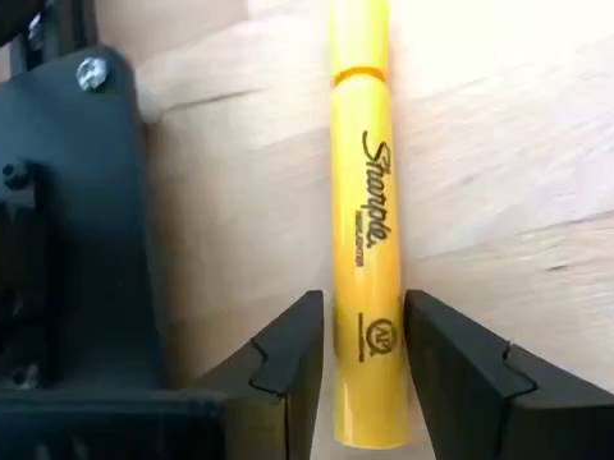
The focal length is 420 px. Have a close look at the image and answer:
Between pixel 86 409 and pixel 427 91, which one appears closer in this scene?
pixel 86 409

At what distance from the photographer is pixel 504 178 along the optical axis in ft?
0.37

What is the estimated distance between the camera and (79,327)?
0.11m

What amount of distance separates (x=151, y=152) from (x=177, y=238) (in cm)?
3.3

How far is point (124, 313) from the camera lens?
107 millimetres

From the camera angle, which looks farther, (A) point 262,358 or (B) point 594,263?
(B) point 594,263

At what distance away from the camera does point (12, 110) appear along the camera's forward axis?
11.8 cm

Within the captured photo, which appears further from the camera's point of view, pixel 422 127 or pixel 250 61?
pixel 250 61

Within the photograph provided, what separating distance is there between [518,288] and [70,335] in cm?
11.9

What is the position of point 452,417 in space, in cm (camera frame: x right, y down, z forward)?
(2.5, 3.3, 7.2)

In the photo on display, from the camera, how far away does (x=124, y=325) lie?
0.350ft

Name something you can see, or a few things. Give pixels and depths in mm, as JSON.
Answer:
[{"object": "yellow marker", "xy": [363, 219], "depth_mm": 105}]

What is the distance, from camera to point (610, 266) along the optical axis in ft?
0.34

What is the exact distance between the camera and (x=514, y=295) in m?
0.11

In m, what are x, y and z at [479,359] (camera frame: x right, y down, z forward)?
(0.027, 0.021, 0.065)

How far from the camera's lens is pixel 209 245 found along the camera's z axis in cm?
13.4

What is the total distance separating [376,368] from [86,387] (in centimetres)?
7.4

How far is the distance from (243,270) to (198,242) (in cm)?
1.8
